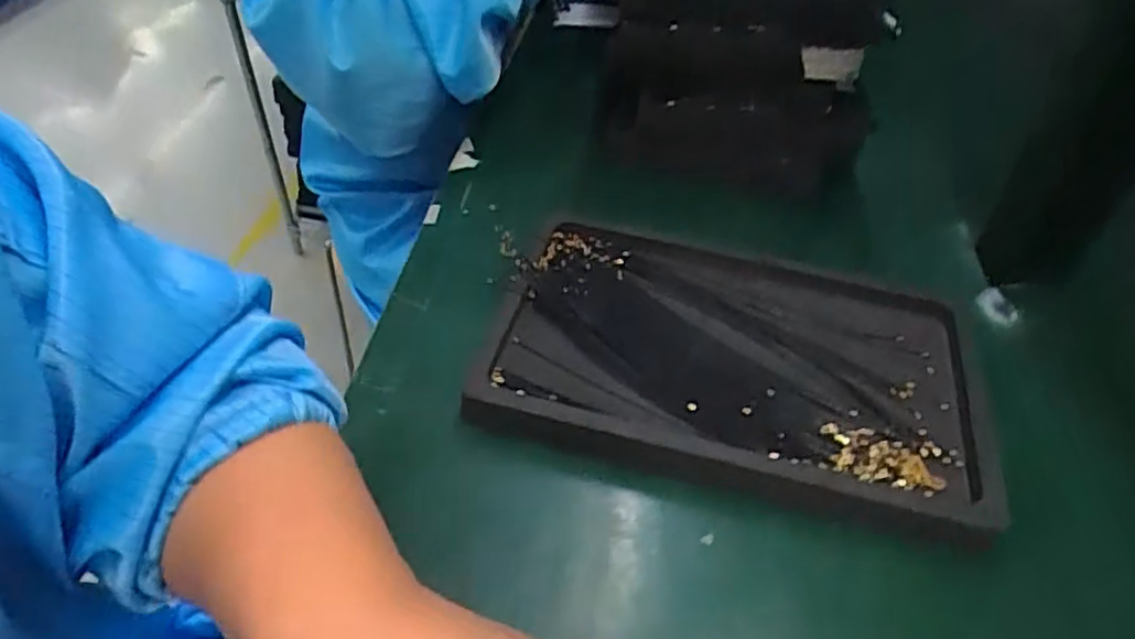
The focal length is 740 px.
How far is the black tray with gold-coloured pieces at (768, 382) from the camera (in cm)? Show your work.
Edges: (469, 375), (1010, 509)
True span ≈ 29.0 cm
Span in the image = √((1010 − 469)² + (509 − 375)²) = 557 px
Distance from the camera = focal length × true span ÷ span in the image = 740 × 29.0 ÷ 557 = 38.5 cm
